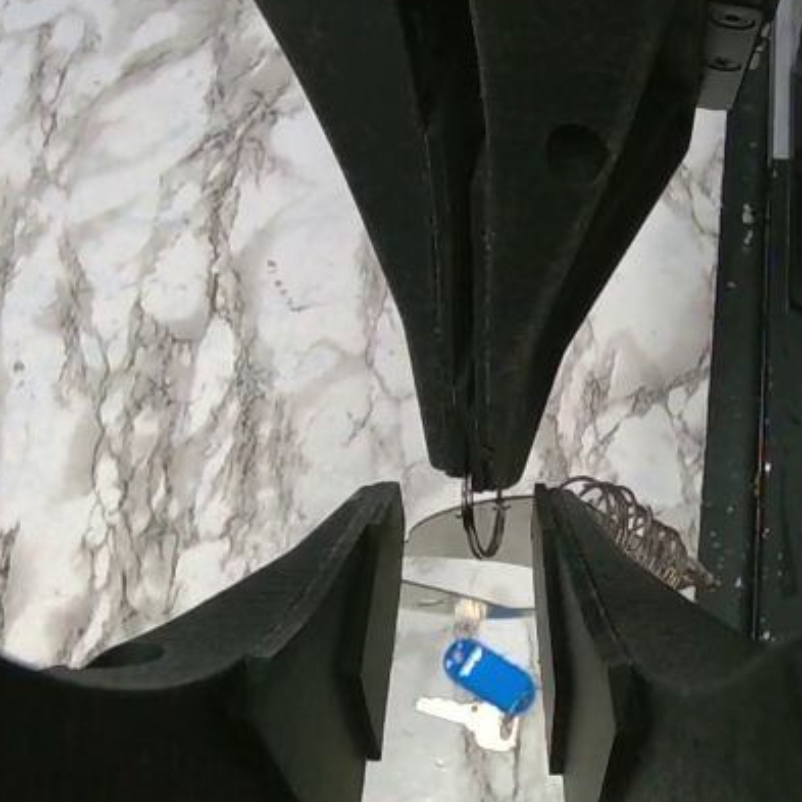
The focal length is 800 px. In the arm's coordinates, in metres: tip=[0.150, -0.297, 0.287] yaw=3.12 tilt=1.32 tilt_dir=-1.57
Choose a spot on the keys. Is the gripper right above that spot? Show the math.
Keys: pixel (484, 686)
Going straight down, the gripper lands at: (545, 683)
Error right in the picture ~ -0.030 m
Error up in the picture ~ -0.002 m
Picture right, in the arm's axes = (cos(yaw), sin(yaw)) = (cos(3.12), sin(3.12)) = (-1.000, 0.022)
Picture up, in the arm's axes = (-sin(yaw), cos(yaw)) = (-0.022, -1.000)
Move = error right * picture right + error up * picture up = -0.030 * (-1.000, 0.022) + (-0.002) * (-0.022, -1.000) = (0.030, 0.001) m
New position = tip + move = (0.150, -0.297) + (0.030, 0.001) = (0.180, -0.296) m
Length of the move = sqrt(0.030**2 + 0.001**2) = 0.030 m
Lined up (within 0.02 m)? 0.030 >= 0.02, so no
